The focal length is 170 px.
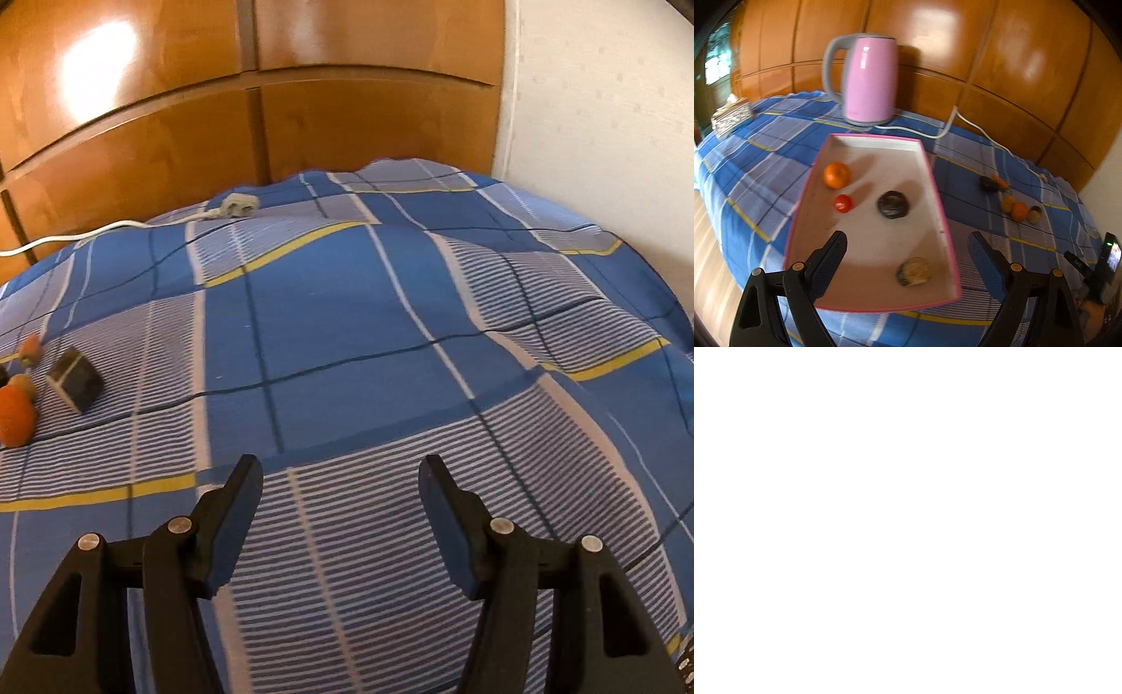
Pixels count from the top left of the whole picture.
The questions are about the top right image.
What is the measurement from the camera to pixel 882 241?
198 mm

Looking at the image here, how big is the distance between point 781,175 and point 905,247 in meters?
0.250

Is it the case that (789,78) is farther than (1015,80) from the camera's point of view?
Yes

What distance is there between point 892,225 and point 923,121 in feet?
1.206

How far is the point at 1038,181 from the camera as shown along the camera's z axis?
0.371 metres

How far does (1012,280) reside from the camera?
0.058 m

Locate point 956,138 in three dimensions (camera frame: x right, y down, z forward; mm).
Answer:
(143, -137, 447)

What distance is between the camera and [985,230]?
0.820ft

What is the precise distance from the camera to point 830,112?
1.404ft

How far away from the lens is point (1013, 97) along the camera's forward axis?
0.391 m

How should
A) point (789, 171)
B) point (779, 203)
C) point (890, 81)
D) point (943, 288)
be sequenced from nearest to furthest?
point (943, 288) < point (779, 203) < point (789, 171) < point (890, 81)

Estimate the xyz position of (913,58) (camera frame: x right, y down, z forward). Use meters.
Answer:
(0.021, -0.403, 0.406)

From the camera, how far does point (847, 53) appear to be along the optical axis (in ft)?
0.882

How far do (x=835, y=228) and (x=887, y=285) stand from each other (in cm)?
10.0

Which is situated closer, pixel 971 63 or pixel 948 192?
pixel 948 192

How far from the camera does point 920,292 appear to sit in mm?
160

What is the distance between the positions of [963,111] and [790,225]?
0.552 m
